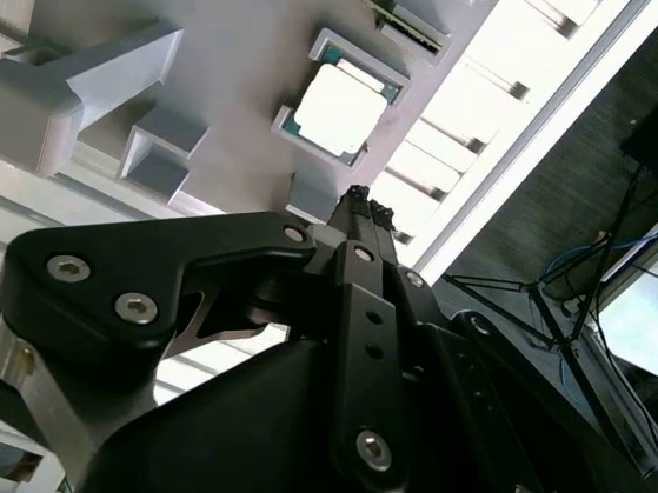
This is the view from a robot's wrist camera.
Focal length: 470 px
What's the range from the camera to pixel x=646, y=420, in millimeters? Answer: Its depth is about 1026 millimeters.
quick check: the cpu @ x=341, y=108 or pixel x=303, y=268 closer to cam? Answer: That's pixel x=303, y=268.
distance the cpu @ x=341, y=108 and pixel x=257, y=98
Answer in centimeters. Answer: Roughly 5.3 centimeters.
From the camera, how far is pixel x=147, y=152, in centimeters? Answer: 29.0 centimeters, roughly.
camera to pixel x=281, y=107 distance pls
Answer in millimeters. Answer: About 269 millimeters.
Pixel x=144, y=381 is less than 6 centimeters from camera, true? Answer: no
